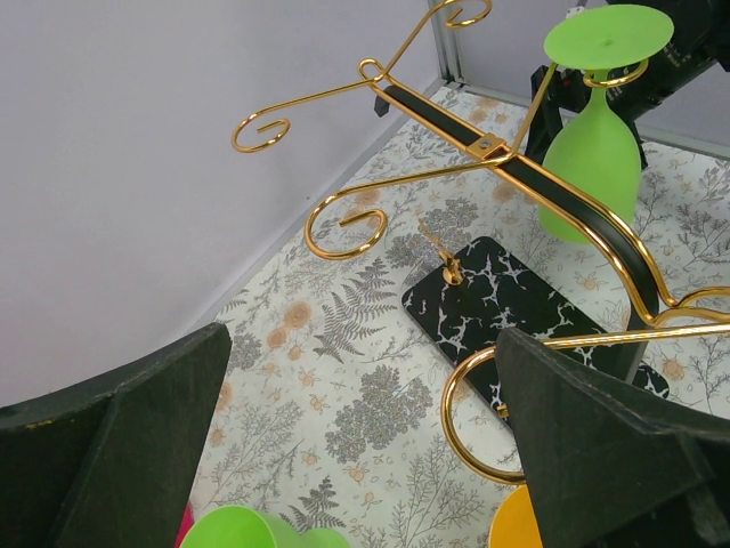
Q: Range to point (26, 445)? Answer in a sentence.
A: It's roughly 6.3 centimetres from the lens.
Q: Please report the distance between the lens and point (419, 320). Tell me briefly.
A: Close to 52.2 centimetres.
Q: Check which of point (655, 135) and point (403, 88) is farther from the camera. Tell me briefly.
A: Point (655, 135), by depth.
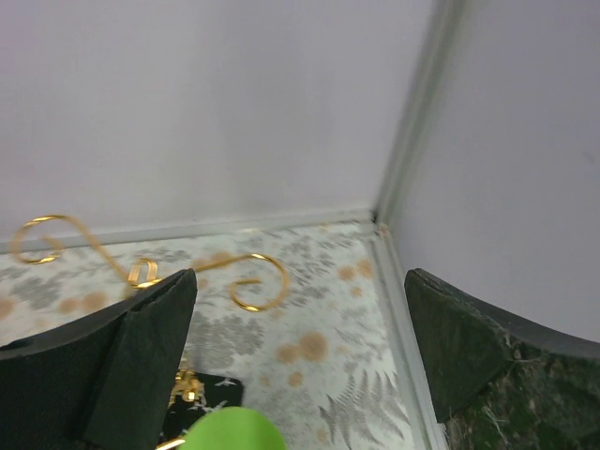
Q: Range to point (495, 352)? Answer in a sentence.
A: It's roughly 8.0 centimetres from the lens.
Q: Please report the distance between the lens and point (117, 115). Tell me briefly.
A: Close to 49.0 centimetres.
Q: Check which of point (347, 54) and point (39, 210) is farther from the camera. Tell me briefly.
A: Point (39, 210), by depth.
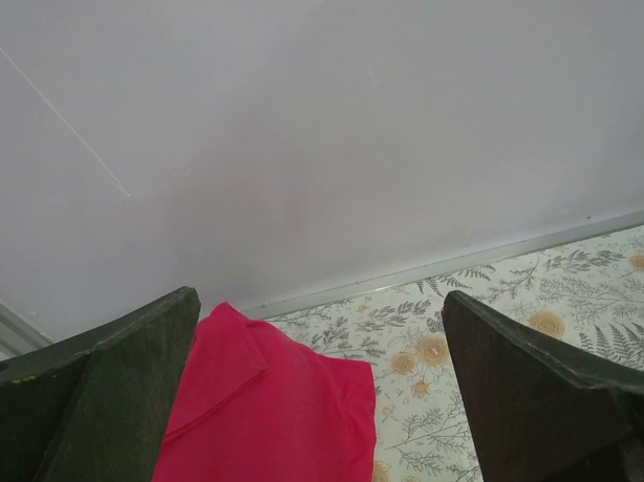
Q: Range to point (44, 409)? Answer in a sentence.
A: It's roughly 7.0 centimetres from the lens.
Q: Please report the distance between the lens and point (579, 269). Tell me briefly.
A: Close to 55.2 centimetres.
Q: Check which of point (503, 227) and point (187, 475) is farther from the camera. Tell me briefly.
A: Point (503, 227), by depth.
